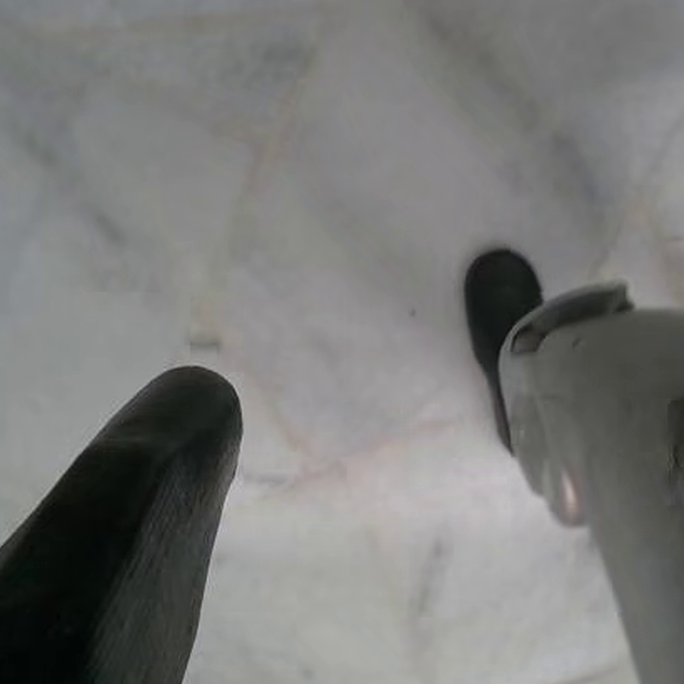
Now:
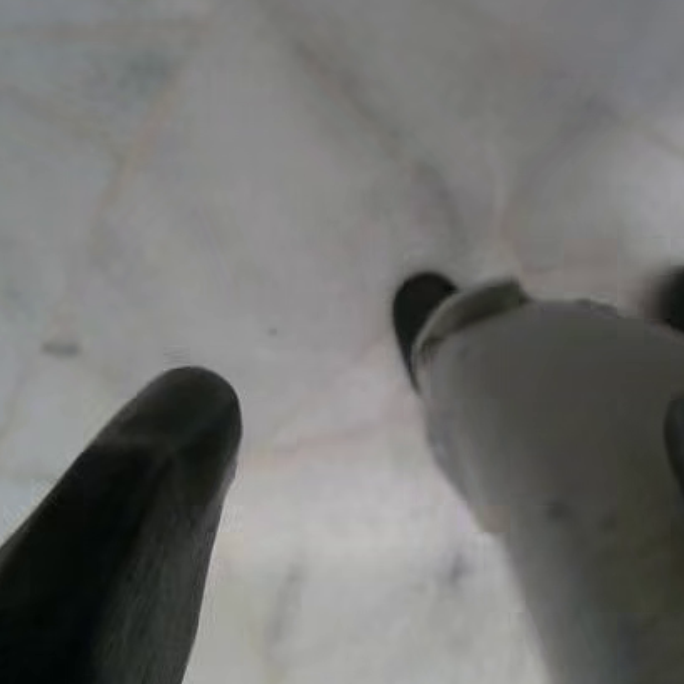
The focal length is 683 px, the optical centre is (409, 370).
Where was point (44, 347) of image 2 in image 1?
[187, 343]
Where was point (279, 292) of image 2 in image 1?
[420, 273]
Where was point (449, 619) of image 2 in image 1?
[589, 583]
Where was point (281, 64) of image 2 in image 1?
[411, 43]
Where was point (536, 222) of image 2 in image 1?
[671, 191]
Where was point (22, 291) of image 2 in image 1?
[166, 285]
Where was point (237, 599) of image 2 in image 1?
[385, 573]
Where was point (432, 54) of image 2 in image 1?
[562, 25]
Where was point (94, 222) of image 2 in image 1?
[234, 213]
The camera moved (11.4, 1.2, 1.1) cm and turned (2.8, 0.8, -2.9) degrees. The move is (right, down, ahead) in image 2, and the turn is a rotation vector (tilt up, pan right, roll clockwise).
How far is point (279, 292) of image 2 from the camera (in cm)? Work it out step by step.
Match in image 1: (420, 273)
Lens distortion: small
Without the rotation = (420, 273) rotated by (-2.8, -0.8, 2.9) degrees = (414, 307)
Shift in x = 414 - 279 = 135 px
Pixels from centre = 414 - 409 = 5 px
Depth = (focal length * move right - pixels from centre * move ahead) / shift = (683 * 11.4 - 5 * 1.1) / 135 = (7786.2 - 5.5) / 135 = 7780.7 / 135 = 57.6 cm
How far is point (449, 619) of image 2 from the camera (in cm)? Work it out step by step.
Match in image 1: (589, 583)
Lens distortion: small
Without the rotation = (589, 583) rotated by (-2.8, -0.8, 2.9) degrees = (570, 628)
Shift in x = 570 - 449 = 121 px
Pixels from centre = 570 - 409 = 161 px
Depth = (focal length * move right - pixels from centre * move ahead) / shift = (683 * 11.4 - 161 * 1.1) / 121 = (7786.2 - 177.1) / 121 = 7609.1 / 121 = 62.9 cm
